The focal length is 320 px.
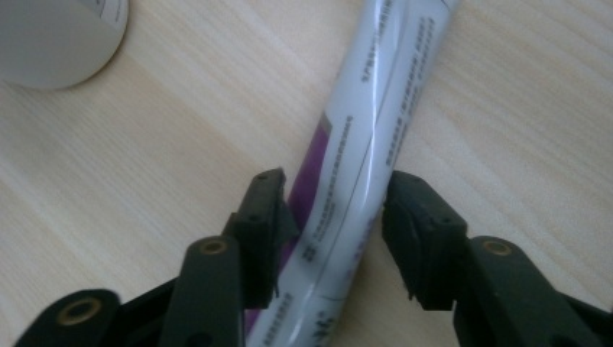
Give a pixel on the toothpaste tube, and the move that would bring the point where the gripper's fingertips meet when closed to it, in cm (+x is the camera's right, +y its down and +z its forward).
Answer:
[369,138], offset (1.3, -1.9, -0.5)

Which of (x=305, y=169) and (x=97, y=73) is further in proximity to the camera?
(x=97, y=73)

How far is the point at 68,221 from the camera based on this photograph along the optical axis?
14.3 centimetres

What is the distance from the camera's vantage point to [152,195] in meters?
0.140

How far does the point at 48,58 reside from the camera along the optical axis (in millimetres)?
120

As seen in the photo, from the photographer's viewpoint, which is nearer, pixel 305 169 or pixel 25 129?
pixel 305 169

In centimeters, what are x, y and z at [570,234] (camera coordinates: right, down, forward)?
(10.2, 2.4, 12.0)

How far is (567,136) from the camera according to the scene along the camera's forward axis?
4.81 inches

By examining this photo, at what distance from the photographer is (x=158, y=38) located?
143mm

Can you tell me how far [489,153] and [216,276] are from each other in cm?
11.5

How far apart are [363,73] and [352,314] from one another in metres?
0.094

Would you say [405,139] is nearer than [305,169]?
No

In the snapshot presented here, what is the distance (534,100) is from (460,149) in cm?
3.5

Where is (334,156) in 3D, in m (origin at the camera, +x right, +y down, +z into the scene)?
(0.010, -0.006, 0.110)

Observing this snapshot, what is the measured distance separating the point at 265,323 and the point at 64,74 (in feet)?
0.421

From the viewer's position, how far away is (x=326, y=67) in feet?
0.440

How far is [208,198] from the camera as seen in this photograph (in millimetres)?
137

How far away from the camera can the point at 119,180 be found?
142 mm
